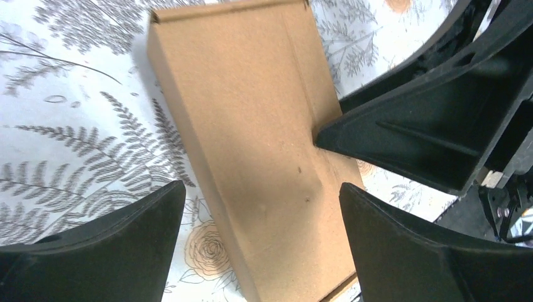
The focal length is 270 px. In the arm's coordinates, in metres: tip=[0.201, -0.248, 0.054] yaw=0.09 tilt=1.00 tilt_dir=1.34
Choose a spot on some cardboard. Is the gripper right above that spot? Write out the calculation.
Cardboard: at (236, 53)
Going straight down, the gripper lands at: (263, 187)
Error right in the picture: about -0.019 m
Error up in the picture: about 0.070 m
Picture right, in the arm's axes = (cos(yaw), sin(yaw)) = (cos(0.09), sin(0.09)) = (0.996, 0.090)
Picture up, in the arm's axes = (-sin(yaw), cos(yaw)) = (-0.090, 0.996)
Move = error right * picture right + error up * picture up = -0.019 * (0.996, 0.090) + 0.070 * (-0.090, 0.996) = (-0.025, 0.068) m
New position = tip + move = (0.201, -0.248) + (-0.025, 0.068) = (0.176, -0.180) m
Distance to move = sqrt((-0.025)^2 + 0.068^2) = 0.072 m
Lined up (within 0.02 m)? 0.072 >= 0.02, so no
